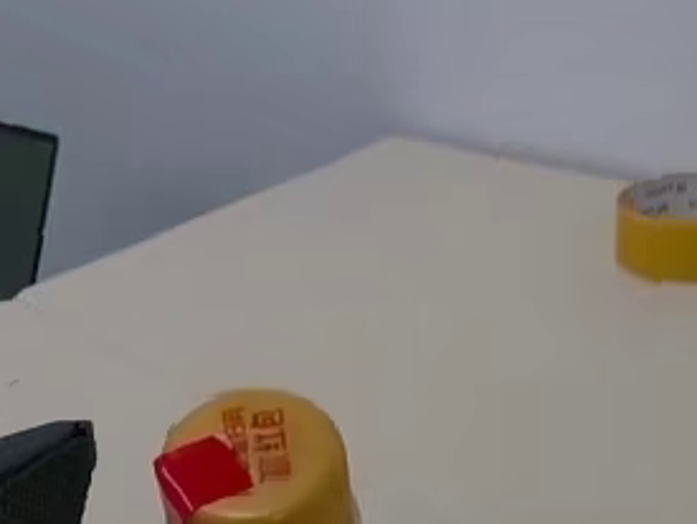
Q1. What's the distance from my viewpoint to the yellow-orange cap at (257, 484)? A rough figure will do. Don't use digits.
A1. one hundred fifty-one millimetres

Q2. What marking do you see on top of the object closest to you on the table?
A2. Its top has reddish printed characters and a shiny red patch at one side.

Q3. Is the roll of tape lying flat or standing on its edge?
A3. The roll of tape is lying flat on the table.

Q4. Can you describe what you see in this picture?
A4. A yellow-orange capped item with a red patch and a roll of yellow tape sit on a pale tabletop against a grayish wall, with dark objects at the left edge.

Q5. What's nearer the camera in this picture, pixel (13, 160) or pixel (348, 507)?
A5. pixel (348, 507)

